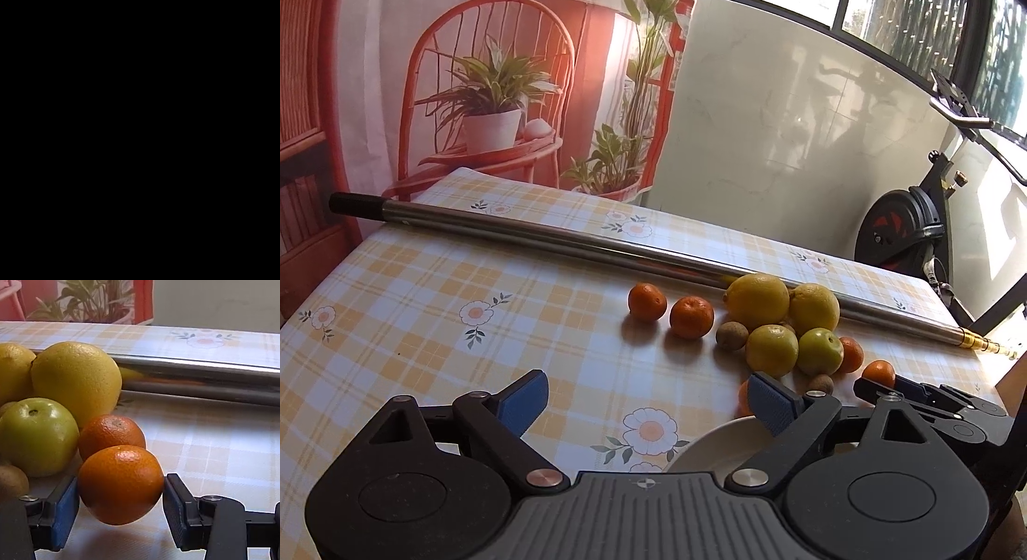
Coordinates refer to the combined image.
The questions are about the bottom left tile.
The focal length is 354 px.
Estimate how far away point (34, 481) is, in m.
0.201
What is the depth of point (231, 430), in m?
0.228
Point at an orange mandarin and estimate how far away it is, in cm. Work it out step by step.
Pixel: (121, 483)
Endpoints: (83, 502), (159, 464)
Span in the image = sqrt((159 - 83)^2 + (502 - 464)^2) = 85 px
Real span: about 3.3 cm
Depth = focal length * real span / span in the image = 354 * 3.3 / 85 = 13.7 cm
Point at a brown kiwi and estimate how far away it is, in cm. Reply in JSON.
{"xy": [3, 485], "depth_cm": 17.2}
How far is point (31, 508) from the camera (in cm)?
9.7
